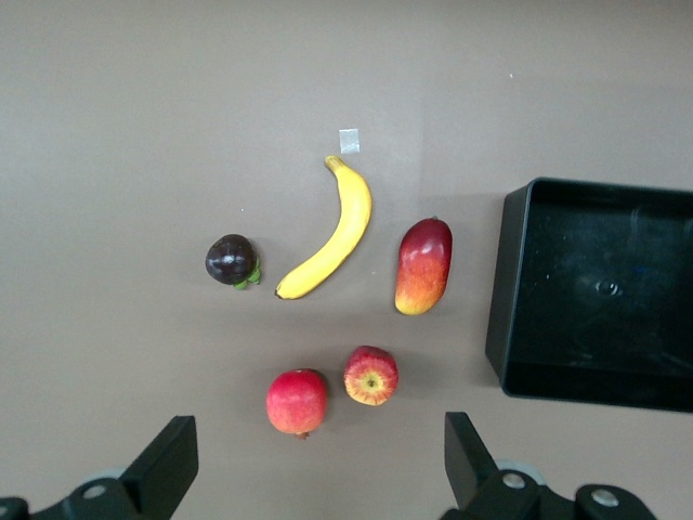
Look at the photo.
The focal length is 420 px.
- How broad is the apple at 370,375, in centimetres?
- approximately 6.5 centimetres
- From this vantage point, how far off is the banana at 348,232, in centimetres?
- approximately 51.1 centimetres
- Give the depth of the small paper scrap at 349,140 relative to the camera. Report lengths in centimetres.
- approximately 53.0 centimetres
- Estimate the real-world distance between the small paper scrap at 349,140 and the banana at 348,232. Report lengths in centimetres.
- approximately 12.0 centimetres
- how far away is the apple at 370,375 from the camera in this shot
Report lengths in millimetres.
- approximately 499 millimetres
